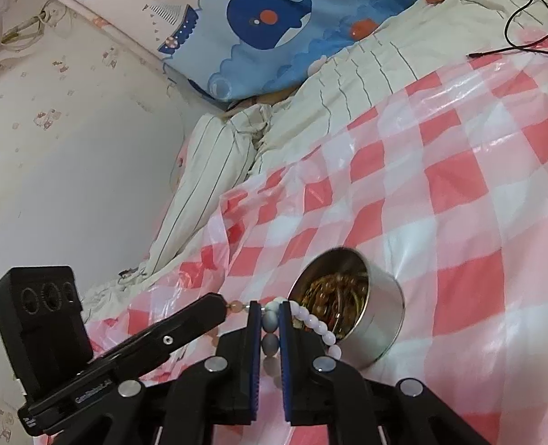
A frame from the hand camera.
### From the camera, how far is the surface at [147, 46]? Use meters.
Close to 0.77 meters.

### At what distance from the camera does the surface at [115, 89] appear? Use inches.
About 41 inches.

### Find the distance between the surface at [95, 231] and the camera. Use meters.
Estimated at 0.91 meters.

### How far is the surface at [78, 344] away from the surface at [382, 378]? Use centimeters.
The distance is about 23 centimeters.

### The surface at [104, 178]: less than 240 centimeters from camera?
yes

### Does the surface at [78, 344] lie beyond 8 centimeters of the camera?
yes

